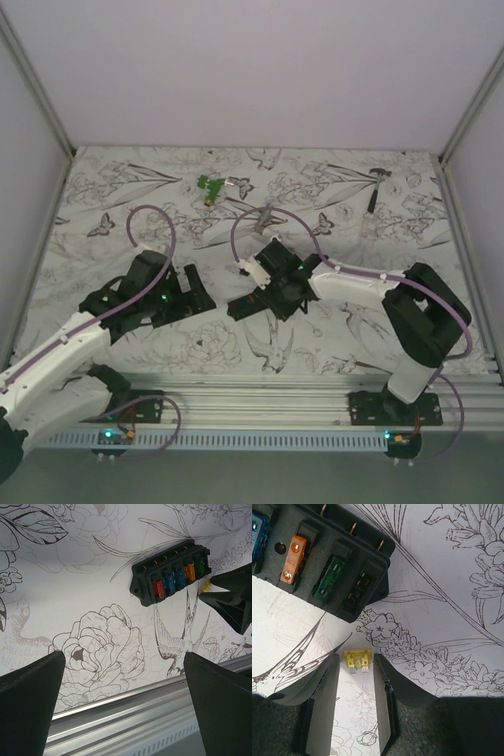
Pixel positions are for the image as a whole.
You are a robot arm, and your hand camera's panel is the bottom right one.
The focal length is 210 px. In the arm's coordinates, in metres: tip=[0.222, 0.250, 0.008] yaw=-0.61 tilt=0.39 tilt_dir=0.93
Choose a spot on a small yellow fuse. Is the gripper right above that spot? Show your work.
Small yellow fuse: at (358, 660)
Spot straight below the gripper: (350, 657)
Gap right in the picture ≈ 0.005 m
Gap up in the picture ≈ 0.000 m
Picture right, in the arm's axes = (cos(yaw), sin(yaw)) = (cos(-0.61), sin(-0.61)) = (0.820, -0.573)
Picture up, in the arm's axes = (-sin(yaw), cos(yaw)) = (0.573, 0.820)
Move = gap right * picture right + gap up * picture up = 0.005 * (0.820, -0.573) + 0.000 * (0.573, 0.820) = (0.004, -0.003) m
Goal = tip + move = (0.222, 0.250) + (0.004, -0.003) = (0.226, 0.247) m
Distance to move = sqrt(0.004^2 + (-0.003)^2) = 0.005 m
Lined up (within 0.02 m)? 0.005 < 0.02, so yes
